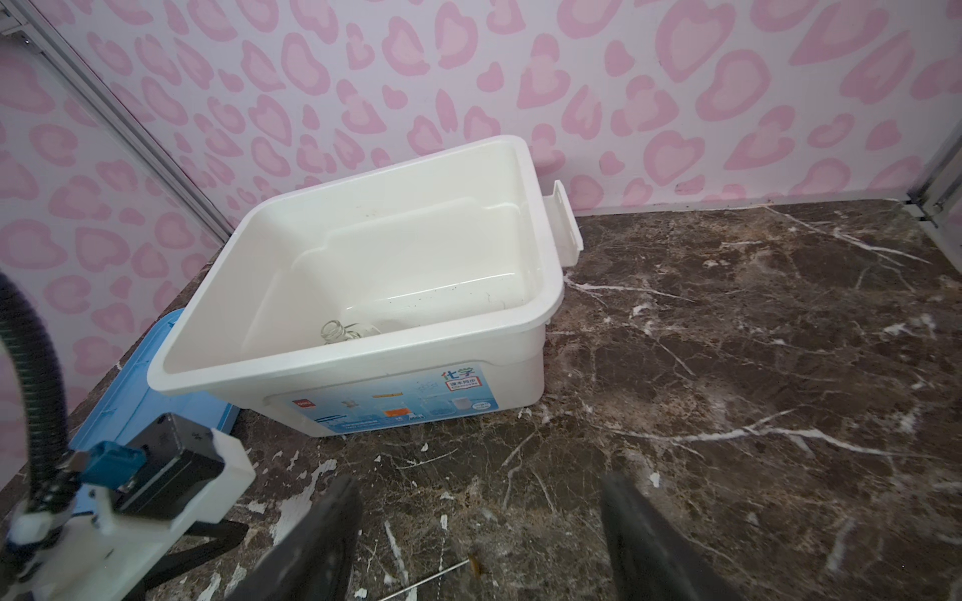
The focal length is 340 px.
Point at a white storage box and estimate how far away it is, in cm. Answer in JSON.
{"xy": [419, 249], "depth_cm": 43.9}
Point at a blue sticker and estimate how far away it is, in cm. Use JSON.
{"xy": [442, 393], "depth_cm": 30.6}
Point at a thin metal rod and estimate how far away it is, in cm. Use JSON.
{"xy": [456, 566], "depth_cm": 28.2}
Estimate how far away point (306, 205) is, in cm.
39.8
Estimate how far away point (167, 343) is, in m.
0.28
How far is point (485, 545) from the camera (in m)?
0.29
